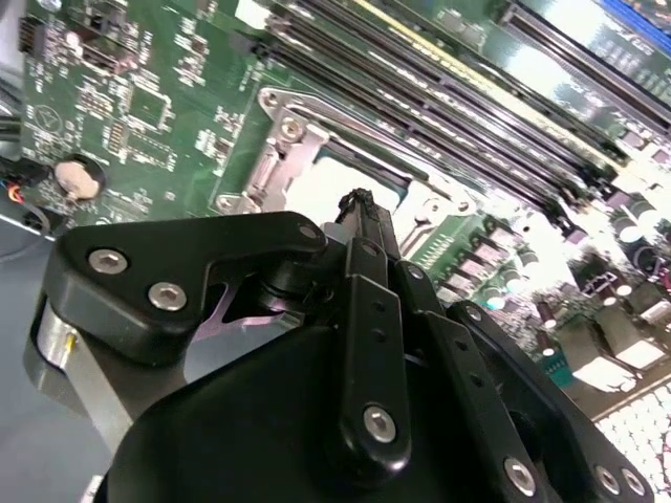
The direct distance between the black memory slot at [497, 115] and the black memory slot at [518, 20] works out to 3 cm.
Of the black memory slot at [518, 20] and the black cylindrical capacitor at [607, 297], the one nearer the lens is the black memory slot.
